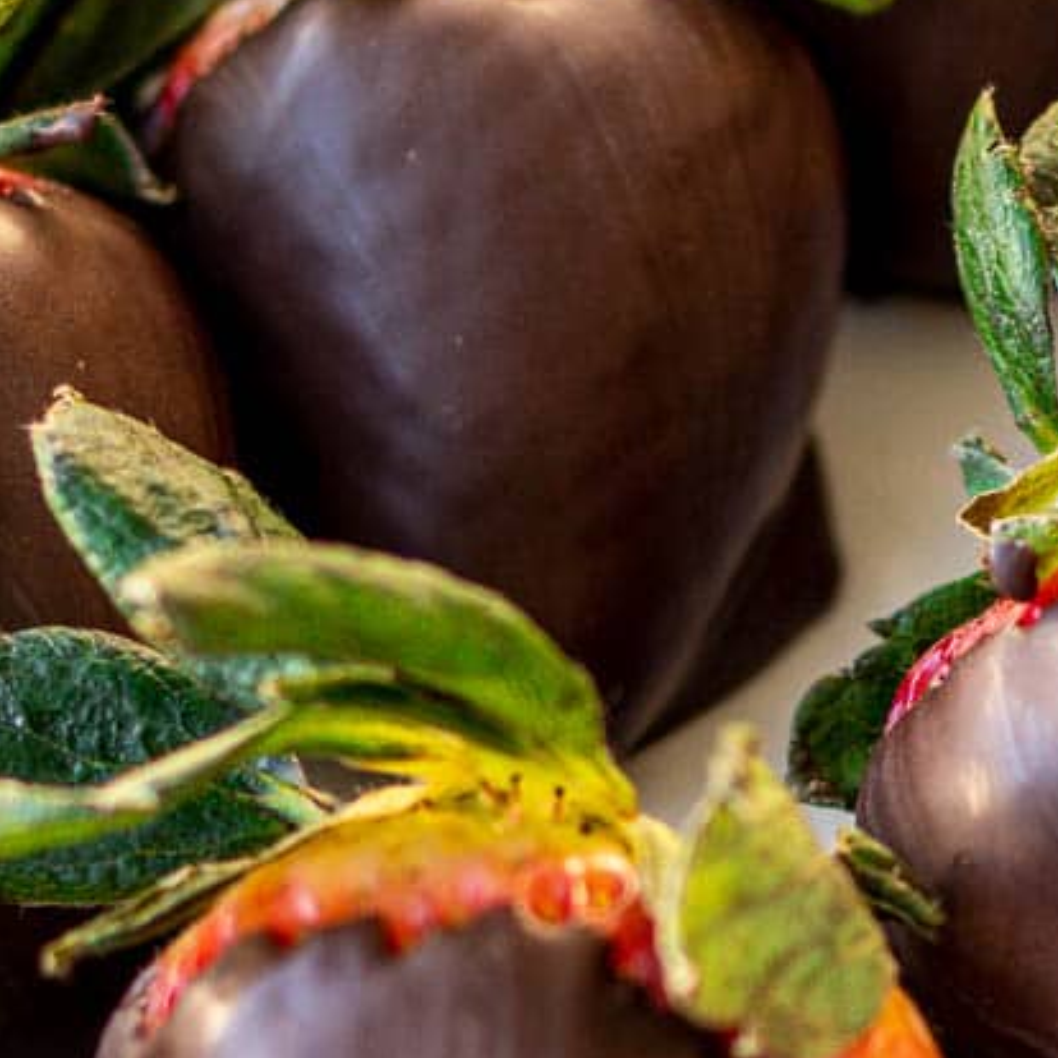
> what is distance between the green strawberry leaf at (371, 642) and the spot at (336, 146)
I get 4.8 centimetres.
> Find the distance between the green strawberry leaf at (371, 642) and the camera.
Looks like 28.3 centimetres.
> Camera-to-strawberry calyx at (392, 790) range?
The depth is 29.0 centimetres.
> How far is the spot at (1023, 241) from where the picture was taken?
Around 30.9 centimetres.
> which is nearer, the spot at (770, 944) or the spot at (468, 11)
The nearer one is the spot at (770, 944).
